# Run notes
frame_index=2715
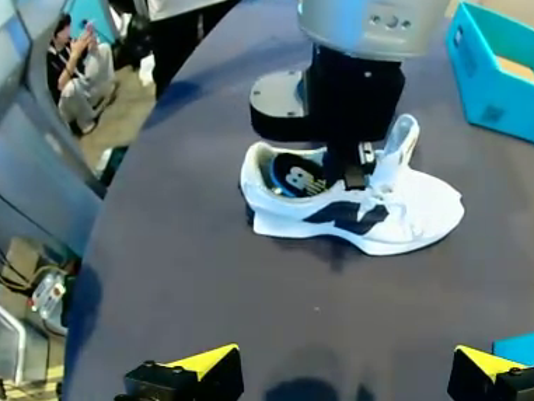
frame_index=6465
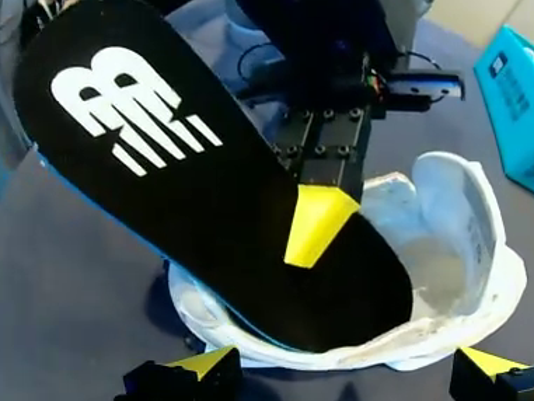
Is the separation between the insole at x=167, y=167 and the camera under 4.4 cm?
no
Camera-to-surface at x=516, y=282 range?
It's 17.4 cm away.
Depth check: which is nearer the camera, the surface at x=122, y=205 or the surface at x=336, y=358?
The surface at x=122, y=205, I think.
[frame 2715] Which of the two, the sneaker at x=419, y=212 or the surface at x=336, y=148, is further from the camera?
The sneaker at x=419, y=212, I'd say.
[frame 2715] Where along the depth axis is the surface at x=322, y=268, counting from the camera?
That's 36.5 cm.
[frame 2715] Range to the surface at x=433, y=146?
It's 44.0 cm away.
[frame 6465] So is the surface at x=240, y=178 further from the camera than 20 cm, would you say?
no
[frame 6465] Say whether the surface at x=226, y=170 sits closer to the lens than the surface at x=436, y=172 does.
yes
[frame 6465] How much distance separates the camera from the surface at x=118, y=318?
The camera is 20.8 cm from the surface at x=118, y=318.
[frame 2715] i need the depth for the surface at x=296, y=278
About 36.4 cm.
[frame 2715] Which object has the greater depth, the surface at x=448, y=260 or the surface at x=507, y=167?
The surface at x=507, y=167 is further away.
